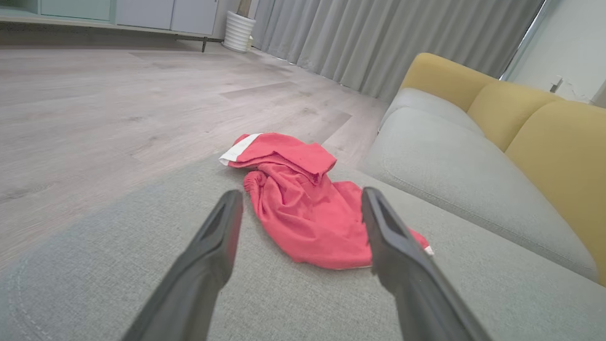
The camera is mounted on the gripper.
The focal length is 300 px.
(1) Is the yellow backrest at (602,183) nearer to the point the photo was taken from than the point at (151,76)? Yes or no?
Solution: yes
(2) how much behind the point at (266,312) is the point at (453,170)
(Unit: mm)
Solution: 544 mm
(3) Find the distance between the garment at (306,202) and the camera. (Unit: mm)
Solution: 342 mm
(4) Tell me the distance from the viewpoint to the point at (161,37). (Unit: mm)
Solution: 2779 mm
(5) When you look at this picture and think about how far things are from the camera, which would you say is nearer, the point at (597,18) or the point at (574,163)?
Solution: the point at (574,163)
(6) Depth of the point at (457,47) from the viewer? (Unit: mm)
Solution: 3339 mm
